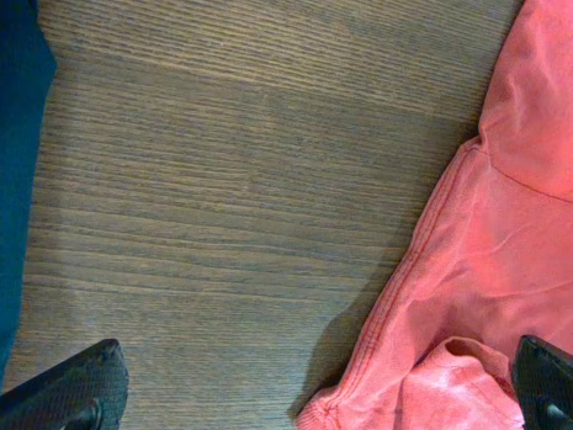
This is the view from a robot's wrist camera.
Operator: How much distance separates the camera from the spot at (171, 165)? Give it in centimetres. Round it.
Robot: around 19 cm
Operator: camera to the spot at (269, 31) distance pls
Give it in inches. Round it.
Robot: around 8 in
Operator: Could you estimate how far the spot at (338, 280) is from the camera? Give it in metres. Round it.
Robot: around 0.21 m
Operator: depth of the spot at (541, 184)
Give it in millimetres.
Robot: around 223 mm
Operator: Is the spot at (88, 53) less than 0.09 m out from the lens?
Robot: no
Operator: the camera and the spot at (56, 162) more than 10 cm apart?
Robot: yes
